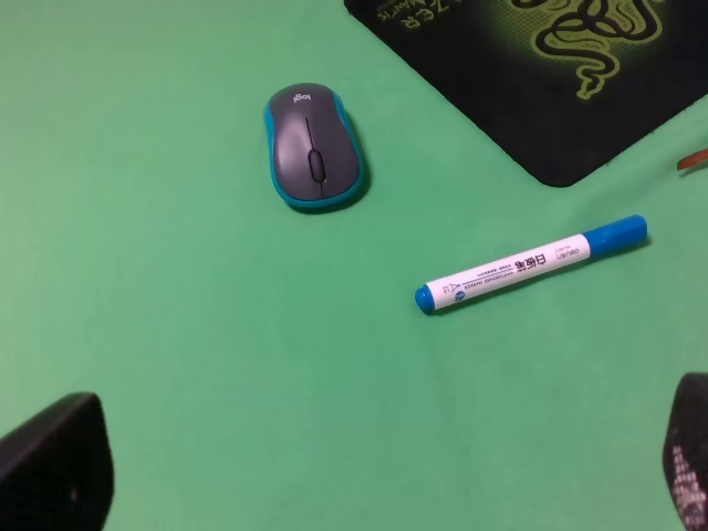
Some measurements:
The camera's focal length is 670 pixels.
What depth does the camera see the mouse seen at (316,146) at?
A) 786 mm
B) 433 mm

B

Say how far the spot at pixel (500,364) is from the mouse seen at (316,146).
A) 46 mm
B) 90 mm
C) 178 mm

C

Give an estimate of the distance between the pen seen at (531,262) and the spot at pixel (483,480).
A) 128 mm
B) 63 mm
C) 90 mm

A

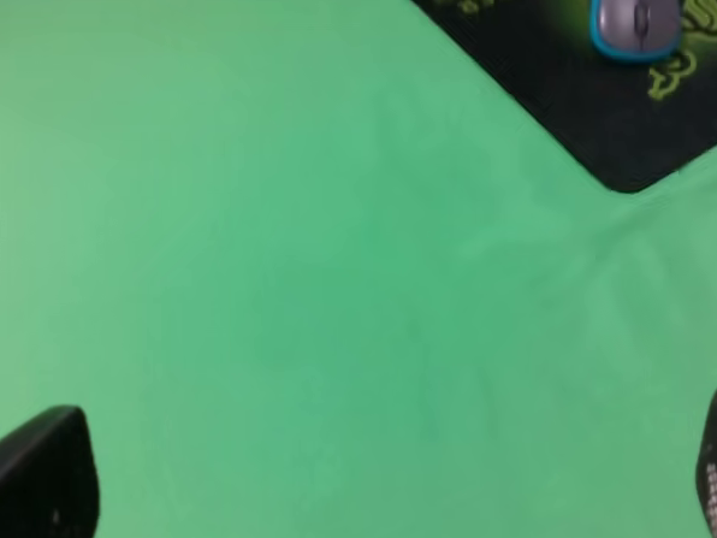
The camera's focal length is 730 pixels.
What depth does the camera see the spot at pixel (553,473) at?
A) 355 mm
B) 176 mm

A

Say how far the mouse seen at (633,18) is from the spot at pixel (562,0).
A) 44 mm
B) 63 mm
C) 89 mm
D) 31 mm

B

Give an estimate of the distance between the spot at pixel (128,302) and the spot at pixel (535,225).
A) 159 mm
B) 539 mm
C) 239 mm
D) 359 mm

C

